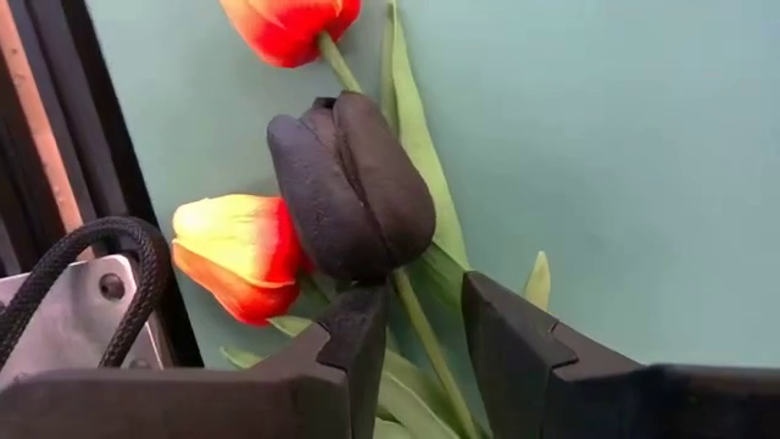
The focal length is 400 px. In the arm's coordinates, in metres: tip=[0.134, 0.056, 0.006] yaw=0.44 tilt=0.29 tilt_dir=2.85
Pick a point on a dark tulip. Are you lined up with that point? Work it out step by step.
Dark tulip: at (354, 188)
Going straight down, the gripper lands at: (429, 290)
Error right in the picture ≈ -0.014 m
Error up in the picture ≈ 0.030 m
Picture right, in the arm's axes = (cos(yaw), sin(yaw)) = (cos(0.44), sin(0.44)) = (0.905, 0.426)
Picture up, in the arm's axes = (-sin(yaw), cos(yaw)) = (-0.426, 0.905)
Move = error right * picture right + error up * picture up = -0.014 * (0.905, 0.426) + 0.030 * (-0.426, 0.905) = (-0.025, 0.021) m
Goal = tip + move = (0.134, 0.056) + (-0.025, 0.021) = (0.109, 0.077) m
Distance to move = sqrt((-0.025)^2 + 0.021^2) = 0.033 m
Lined up (within 0.02 m)? 0.033 >= 0.02, so no
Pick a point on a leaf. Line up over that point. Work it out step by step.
Leaf: at (538, 284)
Going straight down, the gripper lands at: (429, 290)
Error right in the picture ≈ 0.030 m
Error up in the picture ≈ -0.001 m
Picture right, in the arm's axes = (cos(yaw), sin(yaw)) = (cos(0.44), sin(0.44)) = (0.905, 0.426)
Picture up, in the arm's axes = (-sin(yaw), cos(yaw)) = (-0.426, 0.905)
Move = error right * picture right + error up * picture up = 0.030 * (0.905, 0.426) + (-0.001) * (-0.426, 0.905) = (0.028, 0.012) m
Goal = tip + move = (0.134, 0.056) + (0.028, 0.012) = (0.162, 0.068) m
Distance to move = sqrt(0.028^2 + 0.012^2) = 0.030 m
Lined up before moving (within 0.02 m)? 0.030 >= 0.02, so no
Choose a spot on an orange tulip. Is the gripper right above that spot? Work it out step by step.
Orange tulip: at (237, 248)
Going straight down, the gripper lands at: (429, 290)
Error right in the picture ≈ -0.045 m
Error up in the picture ≈ 0.015 m
Picture right, in the arm's axes = (cos(yaw), sin(yaw)) = (cos(0.44), sin(0.44)) = (0.905, 0.426)
Picture up, in the arm's axes = (-sin(yaw), cos(yaw)) = (-0.426, 0.905)
Move = error right * picture right + error up * picture up = -0.045 * (0.905, 0.426) + 0.015 * (-0.426, 0.905) = (-0.047, -0.006) m
Goal = tip + move = (0.134, 0.056) + (-0.047, -0.006) = (0.087, 0.050) m
Distance to move = sqrt((-0.047)^2 + (-0.006)^2) = 0.047 m
Lined up (within 0.02 m)? 0.047 >= 0.02, so no
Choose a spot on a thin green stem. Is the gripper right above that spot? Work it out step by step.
Thin green stem: at (329, 49)
Going straight down, the gripper lands at: (429, 290)
Error right in the picture ≈ -0.025 m
Error up in the picture ≈ 0.064 m
Picture right, in the arm's axes = (cos(yaw), sin(yaw)) = (cos(0.44), sin(0.44)) = (0.905, 0.426)
Picture up, in the arm's axes = (-sin(yaw), cos(yaw)) = (-0.426, 0.905)
Move = error right * picture right + error up * picture up = -0.025 * (0.905, 0.426) + 0.064 * (-0.426, 0.905) = (-0.050, 0.047) m
Goal = tip + move = (0.134, 0.056) + (-0.050, 0.047) = (0.084, 0.103) m
Distance to move = sqrt((-0.050)^2 + 0.047^2) = 0.069 m
Lined up (within 0.02 m)? 0.069 >= 0.02, so no
